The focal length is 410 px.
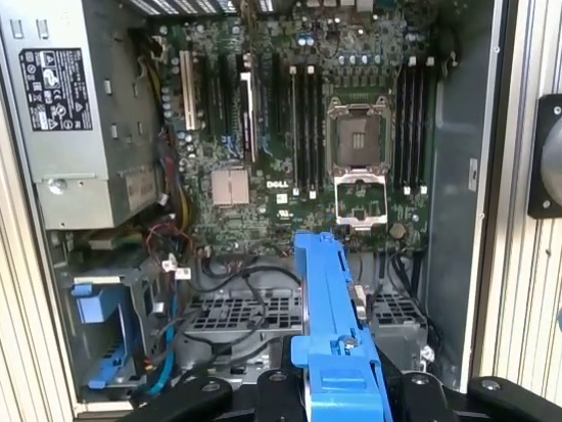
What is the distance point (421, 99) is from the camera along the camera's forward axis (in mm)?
479

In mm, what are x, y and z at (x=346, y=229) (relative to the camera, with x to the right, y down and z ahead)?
(84, 24, 510)

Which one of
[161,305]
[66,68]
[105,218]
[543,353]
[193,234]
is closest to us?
[66,68]

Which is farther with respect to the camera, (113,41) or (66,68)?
(113,41)

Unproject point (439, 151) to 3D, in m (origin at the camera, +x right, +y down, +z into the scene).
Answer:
(0.192, -0.071, 0.483)

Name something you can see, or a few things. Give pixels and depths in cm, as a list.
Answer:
- green motherboard [308, 130]: 48.9 cm

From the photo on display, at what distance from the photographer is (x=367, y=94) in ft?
1.570

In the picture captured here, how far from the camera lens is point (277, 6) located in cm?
43.8

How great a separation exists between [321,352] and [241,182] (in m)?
0.395

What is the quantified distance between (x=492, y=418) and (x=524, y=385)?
625 mm

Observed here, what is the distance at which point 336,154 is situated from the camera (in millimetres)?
495

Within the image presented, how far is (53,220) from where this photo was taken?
14.58 inches

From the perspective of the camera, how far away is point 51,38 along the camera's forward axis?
0.332 metres

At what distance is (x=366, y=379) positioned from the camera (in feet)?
0.347

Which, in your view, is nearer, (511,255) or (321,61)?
(321,61)

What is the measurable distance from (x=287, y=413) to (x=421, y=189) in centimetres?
43.7

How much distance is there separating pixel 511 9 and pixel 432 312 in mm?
355

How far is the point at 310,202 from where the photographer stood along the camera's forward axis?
1.681 feet
